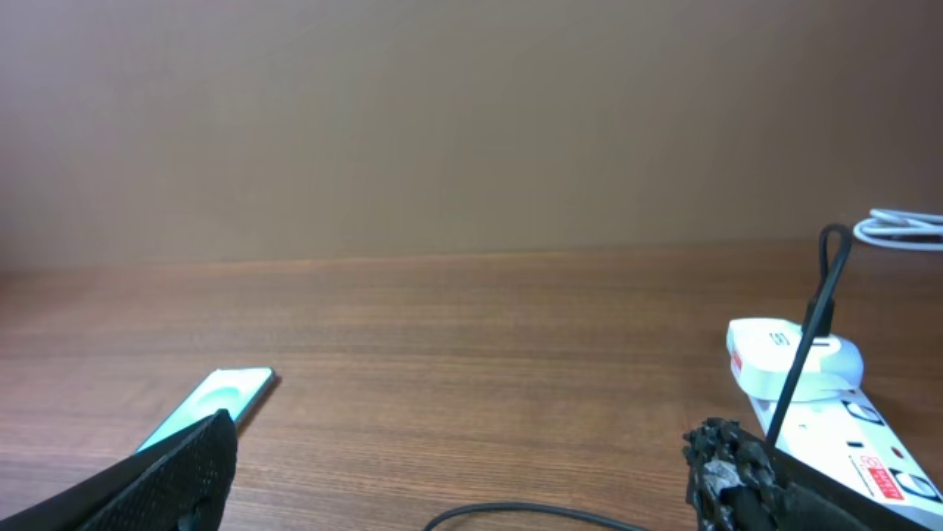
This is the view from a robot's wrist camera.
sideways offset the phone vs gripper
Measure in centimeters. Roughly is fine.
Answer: Left: 21 cm.
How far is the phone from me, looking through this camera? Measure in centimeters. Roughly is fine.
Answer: 42 cm.
